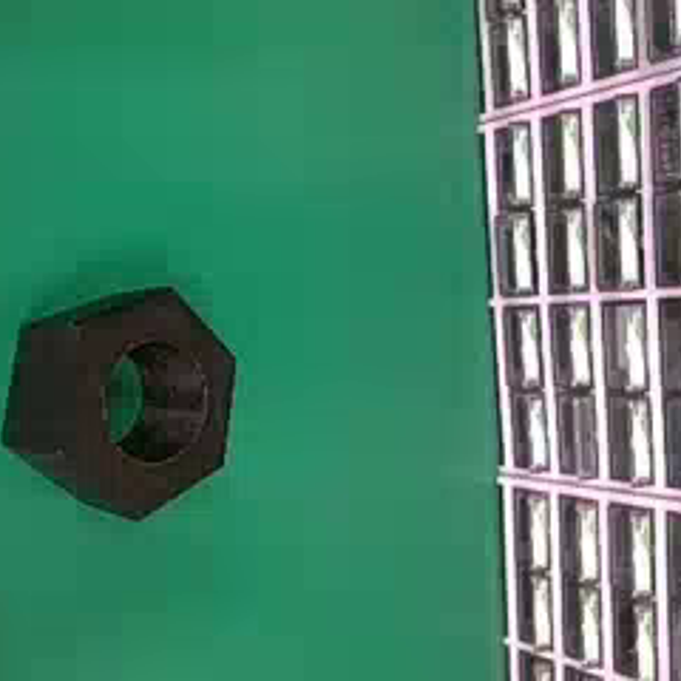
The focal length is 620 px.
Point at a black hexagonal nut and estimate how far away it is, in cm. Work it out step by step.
Position in the image: (126, 475)
Opposite edges: (12, 386), (228, 413)
Apparent size = sqrt((228 - 12)^2 + (413 - 386)^2) = 218 px
True size ≈ 9.2 cm
Depth = focal length * true size / apparent size = 620 * 9.2 / 218 = 26.2 cm
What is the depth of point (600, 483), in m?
0.520
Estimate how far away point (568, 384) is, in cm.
53.1
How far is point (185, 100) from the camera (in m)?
0.326
